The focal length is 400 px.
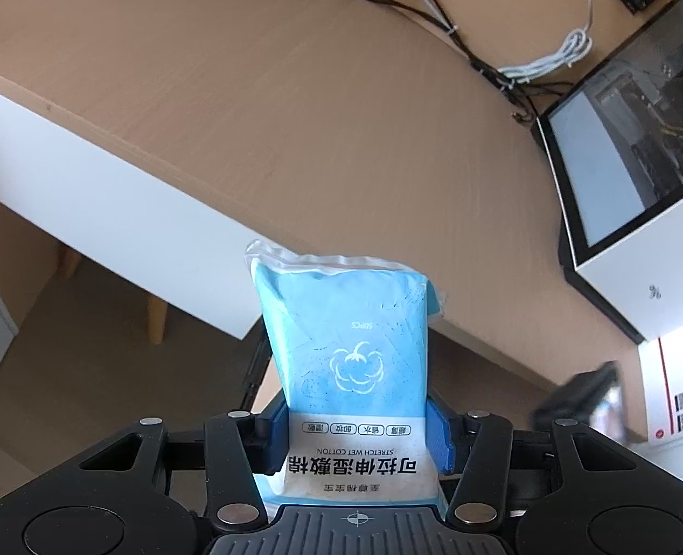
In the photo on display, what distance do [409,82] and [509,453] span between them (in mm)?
477

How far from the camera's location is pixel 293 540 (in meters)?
0.051

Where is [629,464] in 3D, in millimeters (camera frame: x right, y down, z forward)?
(62, 39, 61)

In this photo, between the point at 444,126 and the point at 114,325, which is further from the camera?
the point at 114,325

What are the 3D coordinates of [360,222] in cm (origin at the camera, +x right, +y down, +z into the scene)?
(1.3, -4.0, 28.4)

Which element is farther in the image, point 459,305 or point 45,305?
point 45,305

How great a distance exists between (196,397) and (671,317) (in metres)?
0.985

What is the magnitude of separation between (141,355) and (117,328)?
9.6 centimetres

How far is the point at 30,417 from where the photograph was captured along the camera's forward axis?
668 mm

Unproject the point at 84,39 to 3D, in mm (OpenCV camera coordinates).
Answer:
(-198, -185, 213)

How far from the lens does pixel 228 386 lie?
38.43 inches

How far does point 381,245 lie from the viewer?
0.931 ft

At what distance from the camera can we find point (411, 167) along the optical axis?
1.182 ft

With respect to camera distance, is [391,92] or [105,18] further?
[391,92]

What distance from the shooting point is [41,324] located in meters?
0.774

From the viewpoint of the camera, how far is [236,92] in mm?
274

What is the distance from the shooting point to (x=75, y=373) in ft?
2.552

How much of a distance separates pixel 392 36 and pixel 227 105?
37.4 cm

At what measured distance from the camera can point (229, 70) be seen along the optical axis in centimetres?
28.3

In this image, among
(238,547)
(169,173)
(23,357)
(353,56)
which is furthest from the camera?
(23,357)

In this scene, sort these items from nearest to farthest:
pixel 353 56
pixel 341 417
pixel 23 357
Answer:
pixel 341 417 < pixel 353 56 < pixel 23 357

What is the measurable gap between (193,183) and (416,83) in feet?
1.188

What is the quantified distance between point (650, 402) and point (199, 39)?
0.586m
